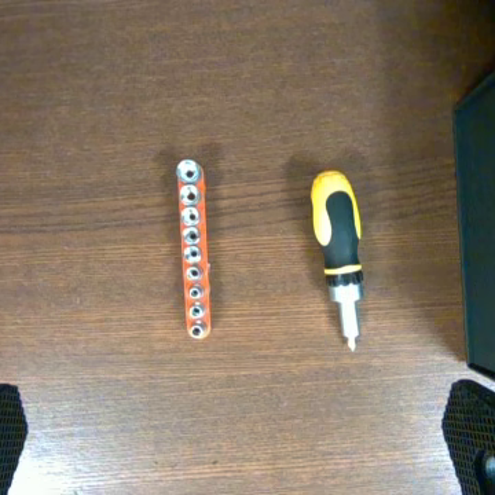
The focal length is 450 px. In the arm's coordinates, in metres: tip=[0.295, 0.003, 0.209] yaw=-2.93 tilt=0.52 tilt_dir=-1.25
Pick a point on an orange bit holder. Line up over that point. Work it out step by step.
Orange bit holder: pixel (193, 248)
Spot straight below the gripper: (255, 317)
Error right in the image ~ -0.042 m
Error up in the image ~ 0.047 m
Image right, in the arm's axes = (cos(yaw), sin(yaw)) = (cos(-2.93), sin(-2.93)) = (-0.978, -0.210)
Image up, in the arm's axes = (-sin(yaw), cos(yaw)) = (0.210, -0.978)
Move = error right * image right + error up * image up = -0.042 * (-0.978, -0.210) + 0.047 * (0.210, -0.978) = (0.051, -0.037) m
New position = tip + move = (0.295, 0.003) + (0.051, -0.037) = (0.346, -0.034) m
Length of the move = sqrt(0.051**2 + (-0.037)**2) = 0.063 m
Lined up before the move (within 0.02 m)? 0.063 >= 0.02, so no
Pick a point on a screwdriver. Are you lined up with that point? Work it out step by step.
Screwdriver: pixel (337, 248)
Spot straight below the gripper: (255, 317)
Error right in the image ~ 0.052 m
Error up in the image ~ 0.047 m
Image right, in the arm's axes = (cos(yaw), sin(yaw)) = (cos(-2.93), sin(-2.93)) = (-0.978, -0.210)
Image up, in the arm's axes = (-sin(yaw), cos(yaw)) = (0.210, -0.978)
Move = error right * image right + error up * image up = 0.052 * (-0.978, -0.210) + 0.047 * (0.210, -0.978) = (-0.041, -0.057) m
New position = tip + move = (0.295, 0.003) + (-0.041, -0.057) = (0.254, -0.054) m
Length of the move = sqrt((-0.041)**2 + (-0.057)**2) = 0.070 m
Lined up (within 0.02 m)? 0.070 >= 0.02, so no
